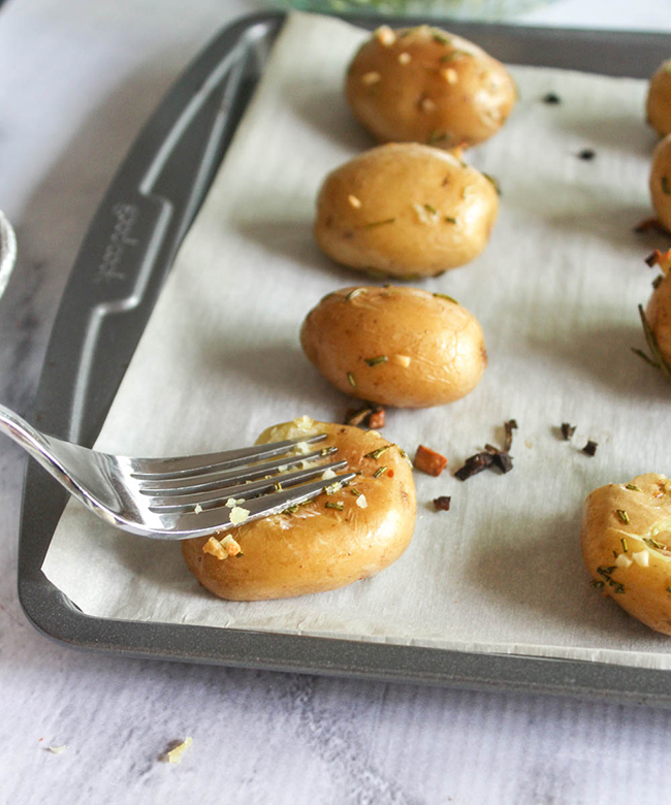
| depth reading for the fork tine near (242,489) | 312 mm |
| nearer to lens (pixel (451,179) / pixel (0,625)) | Pixel (0,625) |
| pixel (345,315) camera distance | 342 mm |
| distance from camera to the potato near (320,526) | 303 mm |
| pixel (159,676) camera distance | 304 mm |
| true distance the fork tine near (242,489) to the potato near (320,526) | 22 mm |
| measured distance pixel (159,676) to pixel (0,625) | 43 mm |
